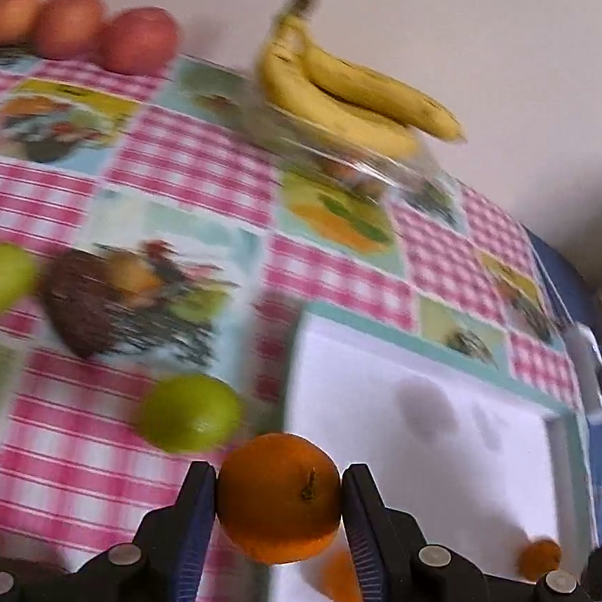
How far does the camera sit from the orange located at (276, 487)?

0.104 metres

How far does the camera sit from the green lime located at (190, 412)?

0.187 metres

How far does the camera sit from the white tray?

0.296 metres

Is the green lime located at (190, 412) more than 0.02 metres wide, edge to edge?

yes

